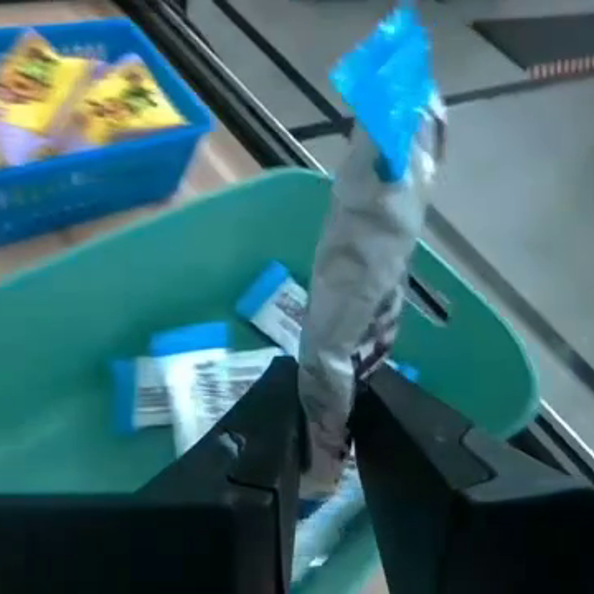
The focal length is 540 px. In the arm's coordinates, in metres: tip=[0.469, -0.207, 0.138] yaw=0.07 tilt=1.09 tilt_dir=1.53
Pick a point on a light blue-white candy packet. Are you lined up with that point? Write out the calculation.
Light blue-white candy packet: pixel (363, 263)
Where the gripper would land if it went straight down: (337, 385)
Gap right in the image ≈ -0.008 m (measured in the arm's xy plane; from this camera angle, the point appears right of the landing spot)
Gap up in the image ≈ -0.006 m (measured in the arm's xy plane; from this camera angle, the point appears above the landing spot)
Image right, in the arm's axes = (cos(yaw), sin(yaw)) = (cos(0.07), sin(0.07)) = (0.998, 0.070)
Image up, in the arm's axes = (-sin(yaw), cos(yaw)) = (-0.070, 0.998)
Move = gap right · image right + gap up · image up = -0.008 · (0.998, 0.070) + (-0.006) · (-0.070, 0.998) = (-0.008, -0.007) m
New position = tip + move = (0.469, -0.207) + (-0.008, -0.007) = (0.461, -0.214) m
Distance to move = √((-0.008)² + (-0.007)²) = 0.011 m
Lined up (within 0.02 m)? 0.011 < 0.02, so yes
